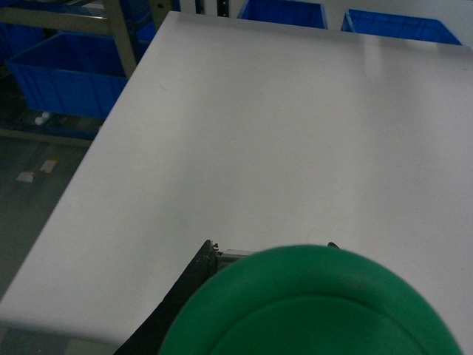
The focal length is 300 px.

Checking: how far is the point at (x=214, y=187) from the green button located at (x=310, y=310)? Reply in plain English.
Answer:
The distance separating the point at (x=214, y=187) and the green button located at (x=310, y=310) is roughly 249 mm.
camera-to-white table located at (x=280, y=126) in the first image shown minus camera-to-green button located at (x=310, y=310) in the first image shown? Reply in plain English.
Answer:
Seen from the camera, the white table located at (x=280, y=126) in the first image shown lies further off than the green button located at (x=310, y=310) in the first image shown by about 301 mm.
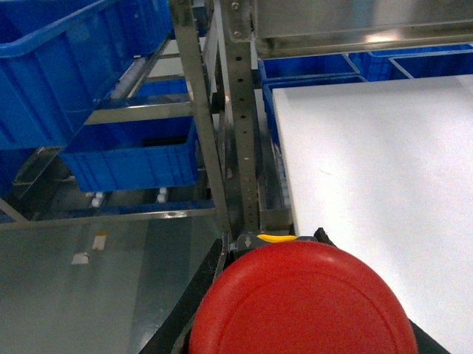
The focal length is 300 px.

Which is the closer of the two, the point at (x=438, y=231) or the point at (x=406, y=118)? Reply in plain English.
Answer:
Of the point at (x=438, y=231) and the point at (x=406, y=118), the one in front from the camera's view is the point at (x=438, y=231).
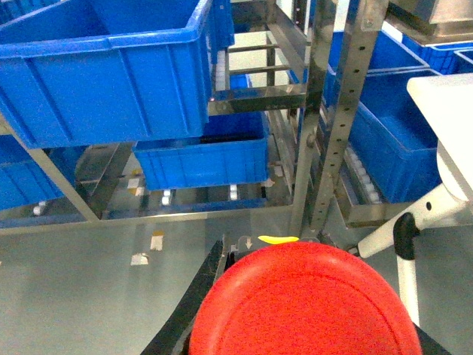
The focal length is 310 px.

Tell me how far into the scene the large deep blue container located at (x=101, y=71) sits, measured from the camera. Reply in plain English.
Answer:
Seen from the camera, the large deep blue container located at (x=101, y=71) lies at a depth of 439 mm.
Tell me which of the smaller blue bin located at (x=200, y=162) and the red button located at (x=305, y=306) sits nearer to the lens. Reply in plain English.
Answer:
Between the smaller blue bin located at (x=200, y=162) and the red button located at (x=305, y=306), the lens is nearest to the red button.
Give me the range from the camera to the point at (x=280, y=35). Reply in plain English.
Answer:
The point at (x=280, y=35) is at a depth of 985 mm.
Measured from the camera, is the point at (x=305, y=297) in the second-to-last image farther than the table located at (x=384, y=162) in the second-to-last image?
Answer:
No.
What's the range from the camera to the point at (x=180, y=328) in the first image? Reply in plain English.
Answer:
The estimated depth of the point at (x=180, y=328) in the first image from the camera is 65 mm.
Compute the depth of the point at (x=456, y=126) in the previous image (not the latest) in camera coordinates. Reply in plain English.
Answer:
The point at (x=456, y=126) in the previous image (not the latest) is at a depth of 455 mm.
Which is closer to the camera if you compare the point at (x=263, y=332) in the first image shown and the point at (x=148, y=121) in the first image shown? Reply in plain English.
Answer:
In the comparison between the point at (x=263, y=332) in the first image shown and the point at (x=148, y=121) in the first image shown, the closer to the camera is the point at (x=263, y=332) in the first image shown.
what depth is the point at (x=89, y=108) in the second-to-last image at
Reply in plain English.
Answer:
Seen from the camera, the point at (x=89, y=108) in the second-to-last image lies at a depth of 604 mm.
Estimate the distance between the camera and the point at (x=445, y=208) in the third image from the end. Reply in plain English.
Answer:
Looking through the camera, the point at (x=445, y=208) in the third image from the end is about 309 mm away.
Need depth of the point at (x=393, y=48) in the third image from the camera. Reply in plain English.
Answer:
Along the camera's viewing axis, the point at (x=393, y=48) in the third image is 1238 mm out.
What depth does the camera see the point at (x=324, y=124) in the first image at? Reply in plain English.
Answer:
Judging by eye, the point at (x=324, y=124) in the first image is 373 mm from the camera.
